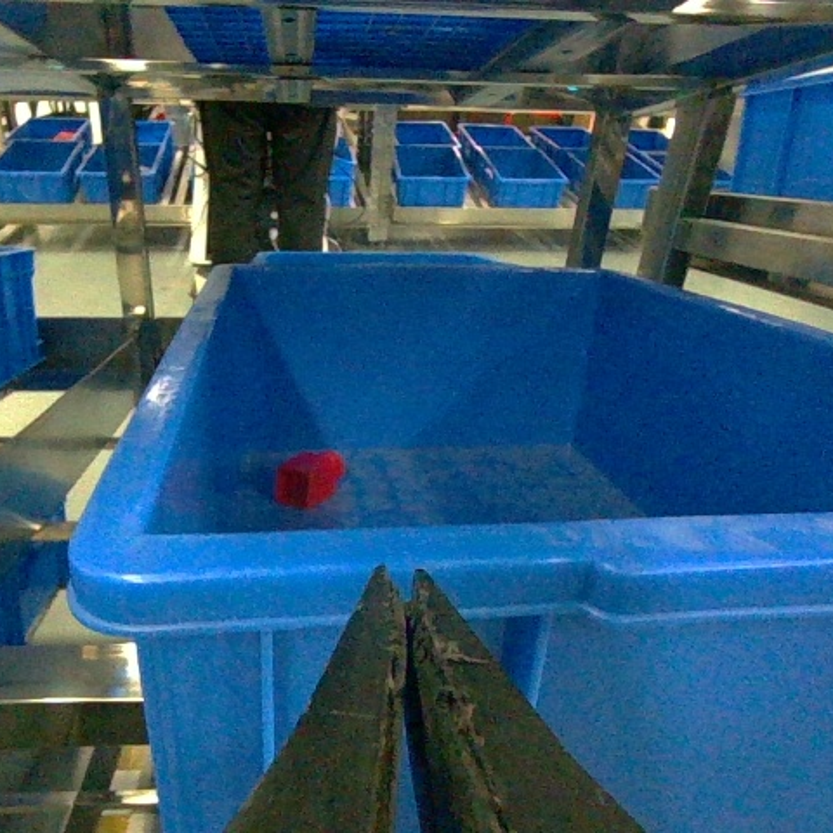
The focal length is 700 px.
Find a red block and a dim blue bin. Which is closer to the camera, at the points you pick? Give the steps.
Red block: pixel (309, 476), depth ≈ 53.8 cm
Dim blue bin: pixel (688, 658), depth ≈ 17.9 cm
Depths: 17.9 < 53.8
Closer: dim blue bin
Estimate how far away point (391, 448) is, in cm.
65.6
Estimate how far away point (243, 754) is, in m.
0.190
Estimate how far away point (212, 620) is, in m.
0.155
